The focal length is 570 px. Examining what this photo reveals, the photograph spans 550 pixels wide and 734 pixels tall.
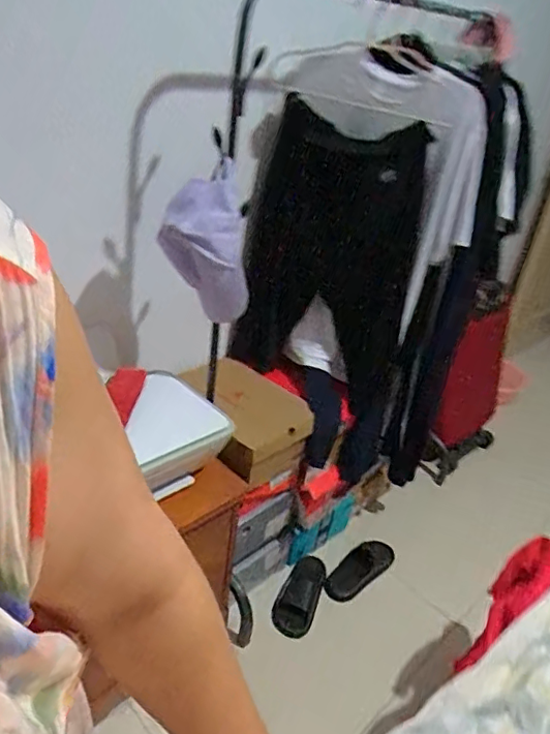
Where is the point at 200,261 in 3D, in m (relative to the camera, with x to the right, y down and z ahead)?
(-0.140, -0.198, 1.071)

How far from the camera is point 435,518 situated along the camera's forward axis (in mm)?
1859

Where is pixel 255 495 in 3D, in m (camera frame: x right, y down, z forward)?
(-0.045, 0.306, 1.366)

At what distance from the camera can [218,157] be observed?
3.406ft

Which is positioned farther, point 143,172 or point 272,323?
point 272,323

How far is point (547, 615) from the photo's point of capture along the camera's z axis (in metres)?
0.928

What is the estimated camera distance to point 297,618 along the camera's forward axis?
1469mm

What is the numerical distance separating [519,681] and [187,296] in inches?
34.79

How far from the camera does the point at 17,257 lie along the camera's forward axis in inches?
8.71

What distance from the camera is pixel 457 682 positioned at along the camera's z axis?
33.29 inches

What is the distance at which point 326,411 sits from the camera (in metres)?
1.449

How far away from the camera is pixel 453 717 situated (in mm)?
770

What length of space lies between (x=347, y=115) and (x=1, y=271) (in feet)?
4.404

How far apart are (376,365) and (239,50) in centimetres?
88.9

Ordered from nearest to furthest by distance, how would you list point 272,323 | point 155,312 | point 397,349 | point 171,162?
point 171,162, point 155,312, point 397,349, point 272,323

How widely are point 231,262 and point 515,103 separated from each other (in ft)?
2.083

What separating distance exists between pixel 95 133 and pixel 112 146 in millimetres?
40

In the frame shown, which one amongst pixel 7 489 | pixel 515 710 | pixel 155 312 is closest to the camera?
pixel 7 489

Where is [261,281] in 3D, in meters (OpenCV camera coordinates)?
(-0.042, -0.254, 1.714)

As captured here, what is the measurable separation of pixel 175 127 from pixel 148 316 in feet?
1.374

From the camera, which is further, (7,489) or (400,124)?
(400,124)

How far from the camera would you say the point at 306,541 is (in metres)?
1.628
